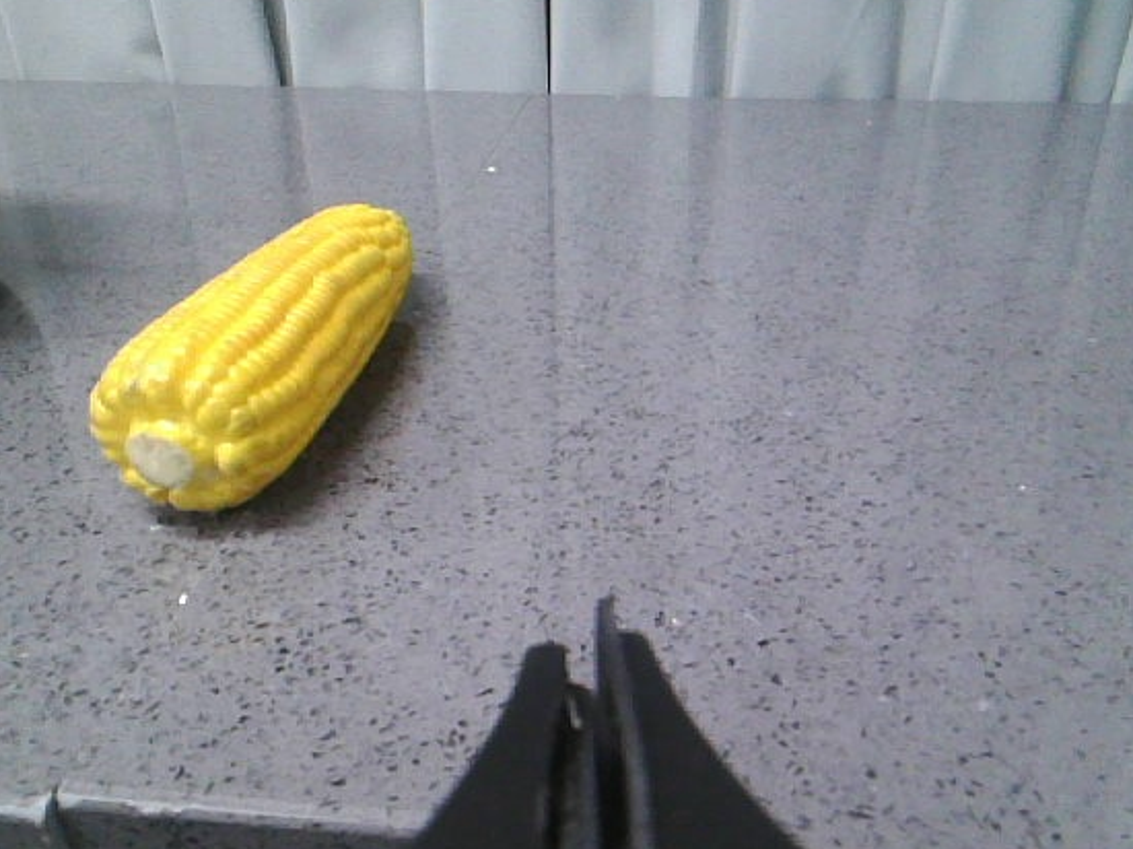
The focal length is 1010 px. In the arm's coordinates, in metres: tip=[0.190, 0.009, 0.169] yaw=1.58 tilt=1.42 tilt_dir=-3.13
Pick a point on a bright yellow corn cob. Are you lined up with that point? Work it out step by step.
Bright yellow corn cob: at (258, 361)
Going straight down, the gripper lands: below the picture
Offset right in the picture ≈ -0.085 m
Offset up in the picture ≈ 0.150 m
Picture right, in the arm's axes = (cos(yaw), sin(yaw)) = (cos(1.58), sin(1.58)) = (-0.009, 1.000)
Picture up, in the arm's axes = (-sin(yaw), cos(yaw)) = (-1.000, -0.009)
Move = offset right · picture right + offset up · picture up = -0.085 · (-0.009, 1.000) + 0.150 · (-1.000, -0.009) = (-0.149, -0.086) m
Target = tip + move = (0.190, 0.009) + (-0.149, -0.086) = (0.041, -0.077) m
Length of the move = √((-0.149)² + (-0.086)²) = 0.172 m
Lined up (within 0.02 m)? 0.172 ≥ 0.02, so no
